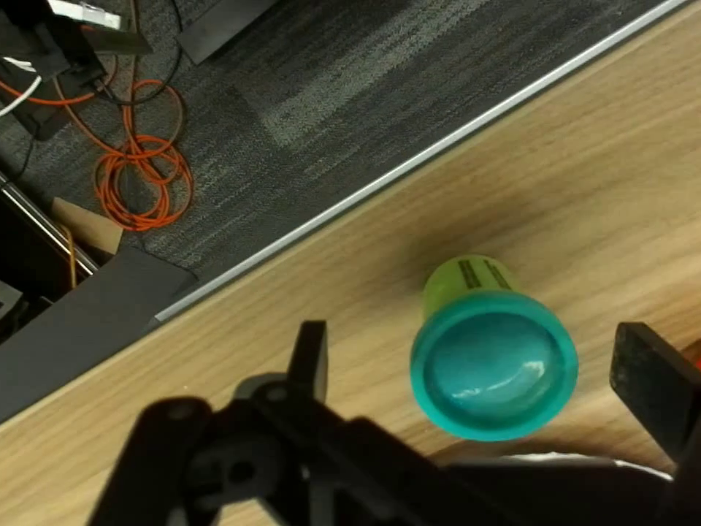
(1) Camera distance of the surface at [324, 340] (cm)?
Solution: 15
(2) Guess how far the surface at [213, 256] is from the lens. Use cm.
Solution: 139
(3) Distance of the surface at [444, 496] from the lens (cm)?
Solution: 8
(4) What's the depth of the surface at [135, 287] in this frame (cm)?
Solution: 121
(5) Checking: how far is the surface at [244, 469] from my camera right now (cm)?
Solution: 11
